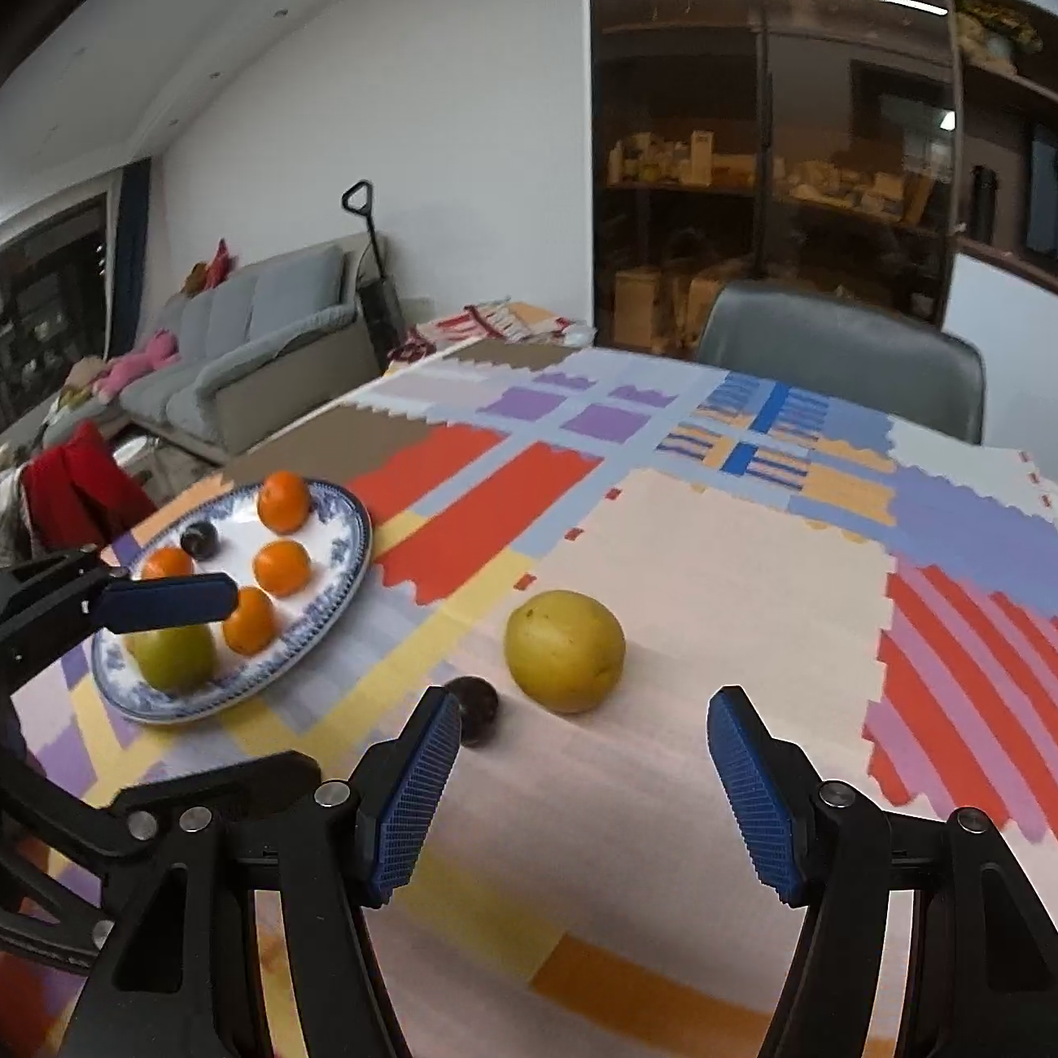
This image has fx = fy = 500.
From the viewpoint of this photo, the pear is 7.1 inches away.
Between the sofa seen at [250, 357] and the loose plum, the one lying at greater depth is the sofa.
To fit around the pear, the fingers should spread 1.9 inches.
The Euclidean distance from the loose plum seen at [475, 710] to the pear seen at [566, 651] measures 1.7 inches.
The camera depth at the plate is 10.4 inches.
